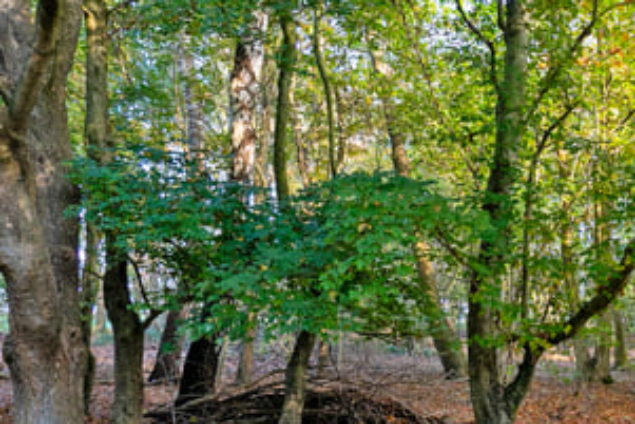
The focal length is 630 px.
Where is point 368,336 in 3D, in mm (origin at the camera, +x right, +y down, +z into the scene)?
(481, 1138, 5570)

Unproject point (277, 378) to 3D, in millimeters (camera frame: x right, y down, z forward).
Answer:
(-478, 2171, 8021)

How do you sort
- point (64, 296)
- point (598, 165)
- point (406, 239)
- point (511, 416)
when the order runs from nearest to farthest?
point (406, 239)
point (511, 416)
point (64, 296)
point (598, 165)

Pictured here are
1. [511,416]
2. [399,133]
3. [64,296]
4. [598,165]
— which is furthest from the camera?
[399,133]

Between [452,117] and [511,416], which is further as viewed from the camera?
[452,117]

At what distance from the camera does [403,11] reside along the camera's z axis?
743cm

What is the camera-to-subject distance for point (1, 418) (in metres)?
8.06

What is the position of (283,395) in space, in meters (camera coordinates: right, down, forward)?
(-0.35, 2.07, 6.93)

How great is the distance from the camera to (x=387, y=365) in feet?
48.4

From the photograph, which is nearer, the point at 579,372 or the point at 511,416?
the point at 511,416

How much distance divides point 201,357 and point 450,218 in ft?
15.5

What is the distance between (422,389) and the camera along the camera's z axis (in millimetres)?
11119

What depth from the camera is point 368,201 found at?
446 centimetres

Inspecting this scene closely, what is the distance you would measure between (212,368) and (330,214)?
397cm

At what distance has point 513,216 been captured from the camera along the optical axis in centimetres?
469

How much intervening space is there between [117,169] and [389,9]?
12.3 feet

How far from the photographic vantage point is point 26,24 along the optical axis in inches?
245

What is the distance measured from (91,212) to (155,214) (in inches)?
35.4

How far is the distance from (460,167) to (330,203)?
6978mm

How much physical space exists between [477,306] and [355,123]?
8.47m

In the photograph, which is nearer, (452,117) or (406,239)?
(406,239)

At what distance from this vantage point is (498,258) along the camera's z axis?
4.68 metres

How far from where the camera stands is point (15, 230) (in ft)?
17.2
